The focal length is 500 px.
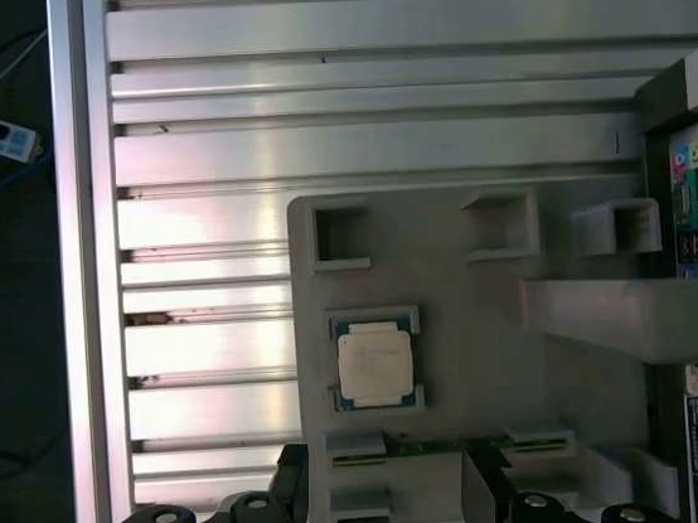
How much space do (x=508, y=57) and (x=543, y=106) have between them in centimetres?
3.9

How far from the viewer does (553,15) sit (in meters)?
0.320

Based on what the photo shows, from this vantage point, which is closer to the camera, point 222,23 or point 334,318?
point 334,318

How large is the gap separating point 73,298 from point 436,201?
9.16 inches

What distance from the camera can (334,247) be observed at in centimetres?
30.8

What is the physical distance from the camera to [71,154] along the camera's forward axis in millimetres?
312

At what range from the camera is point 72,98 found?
1.026ft

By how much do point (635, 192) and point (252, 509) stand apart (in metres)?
0.304

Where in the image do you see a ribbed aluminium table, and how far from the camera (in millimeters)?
[207, 140], 315 millimeters

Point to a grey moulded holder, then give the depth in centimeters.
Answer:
[459,290], 30.8 centimeters

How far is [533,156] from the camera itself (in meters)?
0.317

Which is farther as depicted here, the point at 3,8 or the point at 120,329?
the point at 3,8

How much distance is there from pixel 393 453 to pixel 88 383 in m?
0.192

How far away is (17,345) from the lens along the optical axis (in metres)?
1.104

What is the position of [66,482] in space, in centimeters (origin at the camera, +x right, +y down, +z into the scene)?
(-63.2, 49.3, 110.1)

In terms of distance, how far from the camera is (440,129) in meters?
0.317

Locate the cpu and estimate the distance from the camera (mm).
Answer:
(373, 367), 292 mm

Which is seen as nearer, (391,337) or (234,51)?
(391,337)

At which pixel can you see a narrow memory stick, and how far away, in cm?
(440,445), 30.2 cm

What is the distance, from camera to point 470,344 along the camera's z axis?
1.007ft

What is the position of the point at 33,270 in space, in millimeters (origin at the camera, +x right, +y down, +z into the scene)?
(-699, 20, 1105)
